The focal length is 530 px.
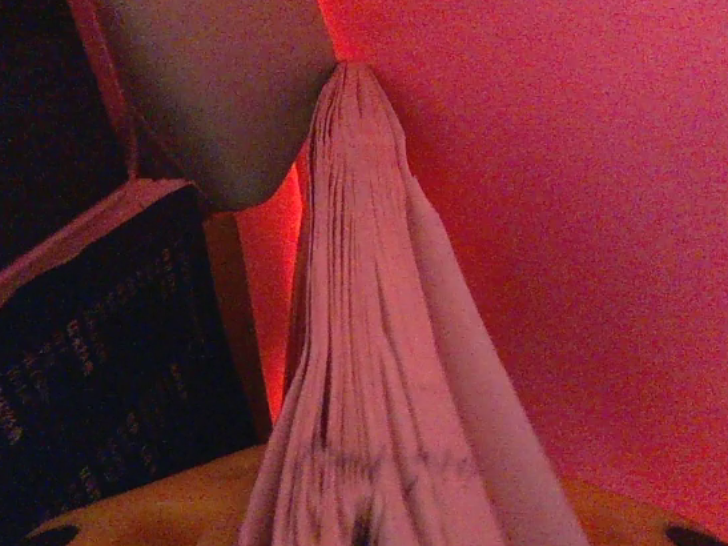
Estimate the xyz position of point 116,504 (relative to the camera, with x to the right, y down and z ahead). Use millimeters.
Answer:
(-34, 31, 71)

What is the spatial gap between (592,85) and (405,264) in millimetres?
63

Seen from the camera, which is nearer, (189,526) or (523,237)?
(189,526)

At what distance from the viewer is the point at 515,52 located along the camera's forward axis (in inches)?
4.29

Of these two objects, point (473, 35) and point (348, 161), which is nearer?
point (348, 161)

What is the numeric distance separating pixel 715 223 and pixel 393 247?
7.7 centimetres

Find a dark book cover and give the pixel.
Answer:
(73, 382)

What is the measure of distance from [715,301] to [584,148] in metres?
0.04

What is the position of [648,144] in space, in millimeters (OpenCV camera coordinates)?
(59, -26, 108)

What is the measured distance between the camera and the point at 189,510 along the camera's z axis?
0.07 metres

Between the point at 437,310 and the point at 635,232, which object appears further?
the point at 635,232

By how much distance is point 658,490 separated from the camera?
14.0cm

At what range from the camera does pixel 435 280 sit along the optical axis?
0.08 metres

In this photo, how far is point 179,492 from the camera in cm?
7.2

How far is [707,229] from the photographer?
111mm

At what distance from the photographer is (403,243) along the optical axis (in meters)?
0.08

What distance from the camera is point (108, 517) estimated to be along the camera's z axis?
6.8 cm

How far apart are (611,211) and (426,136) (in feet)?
0.14
